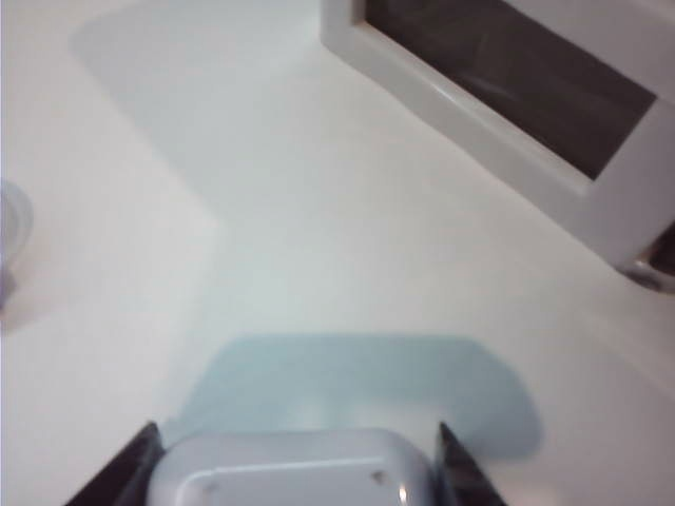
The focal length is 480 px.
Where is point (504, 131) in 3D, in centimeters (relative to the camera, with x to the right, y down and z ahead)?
(4.8, -3.7, 14.6)

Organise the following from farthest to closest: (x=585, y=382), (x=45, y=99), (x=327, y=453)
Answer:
(x=45, y=99), (x=585, y=382), (x=327, y=453)

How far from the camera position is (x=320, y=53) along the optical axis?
0.597 feet

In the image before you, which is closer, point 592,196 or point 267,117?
point 592,196

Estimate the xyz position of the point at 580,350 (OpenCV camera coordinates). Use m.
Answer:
(0.061, 0.025, 0.125)

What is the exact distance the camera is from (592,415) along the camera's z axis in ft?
0.382

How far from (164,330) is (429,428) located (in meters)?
0.069

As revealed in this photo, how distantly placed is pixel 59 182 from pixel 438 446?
127mm

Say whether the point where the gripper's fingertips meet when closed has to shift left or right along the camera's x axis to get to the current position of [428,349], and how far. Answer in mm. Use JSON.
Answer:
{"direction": "right", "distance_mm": 30}

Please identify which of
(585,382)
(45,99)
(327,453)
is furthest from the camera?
(45,99)

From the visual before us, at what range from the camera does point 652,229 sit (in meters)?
0.120

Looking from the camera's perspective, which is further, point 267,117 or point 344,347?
point 267,117

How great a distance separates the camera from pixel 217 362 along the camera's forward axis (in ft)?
0.383

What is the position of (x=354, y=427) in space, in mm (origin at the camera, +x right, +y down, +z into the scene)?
(2, 40, 111)

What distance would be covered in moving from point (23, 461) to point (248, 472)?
0.178 feet

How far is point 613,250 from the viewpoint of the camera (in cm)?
13.3

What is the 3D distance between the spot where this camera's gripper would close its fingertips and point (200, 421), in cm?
2.8

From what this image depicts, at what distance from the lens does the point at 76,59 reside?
0.559 ft

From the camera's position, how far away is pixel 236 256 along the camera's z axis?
13.3cm

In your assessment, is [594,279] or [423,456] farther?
[594,279]

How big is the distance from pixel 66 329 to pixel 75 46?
4.45 inches

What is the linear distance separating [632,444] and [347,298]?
7.6 centimetres

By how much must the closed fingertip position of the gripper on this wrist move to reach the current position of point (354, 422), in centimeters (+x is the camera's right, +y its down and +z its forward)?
(1.1, 0.1, 1.7)

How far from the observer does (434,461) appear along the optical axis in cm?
10.7

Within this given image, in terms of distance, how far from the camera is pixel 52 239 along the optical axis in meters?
0.131
